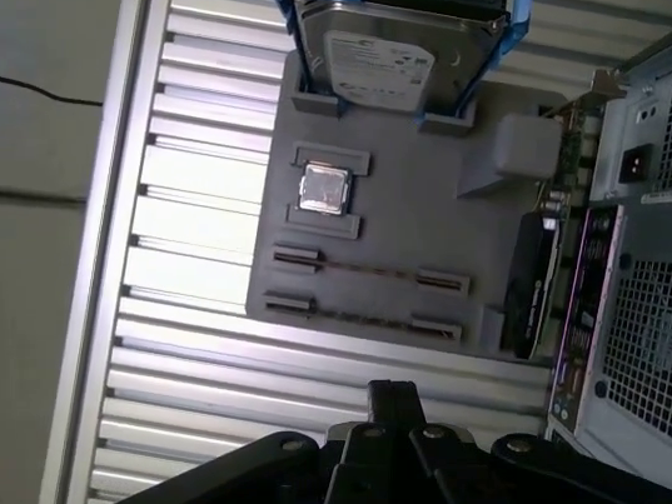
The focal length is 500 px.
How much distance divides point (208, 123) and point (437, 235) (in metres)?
0.19

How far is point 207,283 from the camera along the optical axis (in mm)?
383

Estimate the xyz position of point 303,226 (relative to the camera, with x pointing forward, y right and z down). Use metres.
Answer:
(0.363, -0.023, -0.018)

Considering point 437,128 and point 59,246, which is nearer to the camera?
point 437,128

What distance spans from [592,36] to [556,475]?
0.38m

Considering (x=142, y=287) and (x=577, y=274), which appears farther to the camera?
(x=142, y=287)

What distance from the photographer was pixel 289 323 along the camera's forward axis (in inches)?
14.75

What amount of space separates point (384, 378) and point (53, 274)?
1064 millimetres

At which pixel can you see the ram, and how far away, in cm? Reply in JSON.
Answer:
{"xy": [371, 273], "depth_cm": 37.0}

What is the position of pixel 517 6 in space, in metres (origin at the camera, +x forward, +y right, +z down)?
(0.209, 0.079, -0.107)

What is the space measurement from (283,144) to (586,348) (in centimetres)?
25.9

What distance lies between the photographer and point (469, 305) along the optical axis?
0.37 m

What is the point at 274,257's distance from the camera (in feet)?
1.15

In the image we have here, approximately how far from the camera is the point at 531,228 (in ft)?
1.03

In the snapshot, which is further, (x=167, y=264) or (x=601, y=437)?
(x=167, y=264)

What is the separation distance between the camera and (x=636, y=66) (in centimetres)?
32.6

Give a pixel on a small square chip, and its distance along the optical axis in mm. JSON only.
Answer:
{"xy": [324, 189], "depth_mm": 359}

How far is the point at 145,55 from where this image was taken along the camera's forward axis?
38.0 cm

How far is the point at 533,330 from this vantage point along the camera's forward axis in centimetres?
29.9

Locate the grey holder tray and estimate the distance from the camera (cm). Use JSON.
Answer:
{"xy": [381, 201], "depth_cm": 36.9}
